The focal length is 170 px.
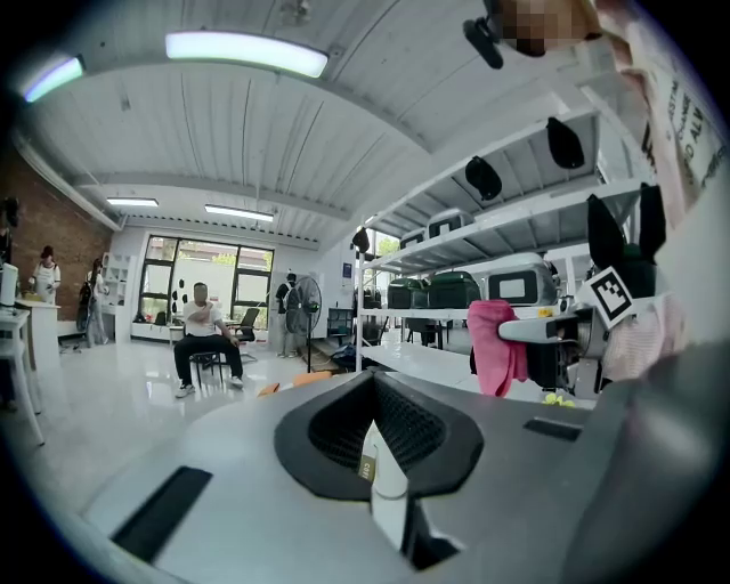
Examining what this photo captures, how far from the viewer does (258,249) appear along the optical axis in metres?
4.069

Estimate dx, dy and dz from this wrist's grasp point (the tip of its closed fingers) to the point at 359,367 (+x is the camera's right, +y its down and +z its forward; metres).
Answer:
(-0.093, 0.672, 1.399)

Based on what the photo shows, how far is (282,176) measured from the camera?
2.128 meters

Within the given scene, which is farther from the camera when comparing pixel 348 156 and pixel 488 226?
pixel 348 156

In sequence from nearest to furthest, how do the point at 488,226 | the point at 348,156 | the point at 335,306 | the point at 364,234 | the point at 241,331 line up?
1. the point at 488,226
2. the point at 364,234
3. the point at 348,156
4. the point at 241,331
5. the point at 335,306

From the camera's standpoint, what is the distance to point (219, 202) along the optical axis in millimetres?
2397

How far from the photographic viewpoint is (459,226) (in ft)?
3.155

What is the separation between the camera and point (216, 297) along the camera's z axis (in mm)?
3411

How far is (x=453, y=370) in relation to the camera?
38.48 inches

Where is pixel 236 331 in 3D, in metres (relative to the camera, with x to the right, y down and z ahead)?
(-2.284, 0.725, 2.507)

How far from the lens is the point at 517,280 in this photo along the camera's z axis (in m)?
0.630

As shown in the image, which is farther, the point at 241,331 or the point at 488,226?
the point at 241,331

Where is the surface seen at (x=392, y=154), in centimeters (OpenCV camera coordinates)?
(29.6, -168.1, 181.3)

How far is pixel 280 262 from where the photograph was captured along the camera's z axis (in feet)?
13.432

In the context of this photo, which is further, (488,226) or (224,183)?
(224,183)

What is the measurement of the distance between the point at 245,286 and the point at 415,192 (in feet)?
14.819

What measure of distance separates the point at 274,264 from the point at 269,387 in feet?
11.456

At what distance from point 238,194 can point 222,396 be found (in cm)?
280.7

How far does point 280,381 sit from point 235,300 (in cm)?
288.9

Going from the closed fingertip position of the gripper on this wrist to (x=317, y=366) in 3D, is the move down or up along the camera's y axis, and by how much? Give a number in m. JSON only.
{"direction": "down", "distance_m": 1.170}

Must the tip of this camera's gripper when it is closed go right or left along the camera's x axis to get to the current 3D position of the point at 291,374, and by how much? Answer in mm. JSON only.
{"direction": "left", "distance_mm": 1179}

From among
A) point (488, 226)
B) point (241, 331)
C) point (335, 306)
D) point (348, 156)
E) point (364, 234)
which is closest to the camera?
point (488, 226)

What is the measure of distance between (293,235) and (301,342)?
274.5 centimetres

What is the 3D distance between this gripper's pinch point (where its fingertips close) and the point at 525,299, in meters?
0.819

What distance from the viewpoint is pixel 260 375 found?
211.9 centimetres

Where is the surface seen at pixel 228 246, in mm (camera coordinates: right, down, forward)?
(-3601, -1094, 3644)

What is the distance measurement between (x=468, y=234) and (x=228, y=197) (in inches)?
141.51
